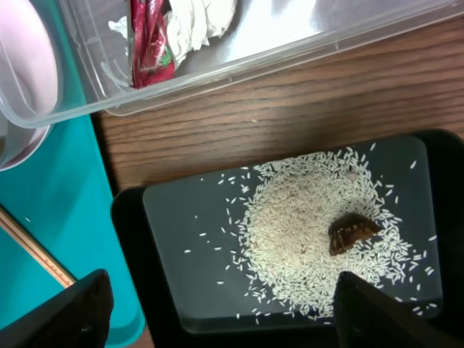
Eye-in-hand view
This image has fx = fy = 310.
1. Which way should the end effector shift to line up with the rice at pixel (306, 193), left or right?
right
2. Advance the TCP 21 cm along its approach direction: would it remain short of the rice at pixel (306, 193)? Answer yes or no.
no
